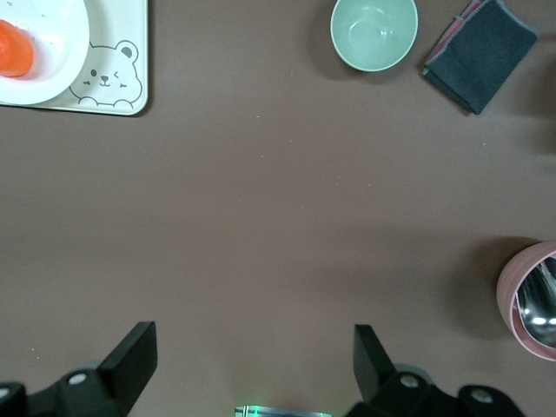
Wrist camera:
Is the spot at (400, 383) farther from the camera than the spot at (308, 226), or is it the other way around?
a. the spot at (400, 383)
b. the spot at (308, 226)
b. the spot at (308, 226)
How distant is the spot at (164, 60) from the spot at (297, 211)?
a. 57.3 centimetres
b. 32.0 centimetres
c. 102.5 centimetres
b. 32.0 centimetres
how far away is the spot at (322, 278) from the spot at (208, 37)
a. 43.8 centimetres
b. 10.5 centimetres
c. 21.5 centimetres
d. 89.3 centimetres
a. 43.8 centimetres
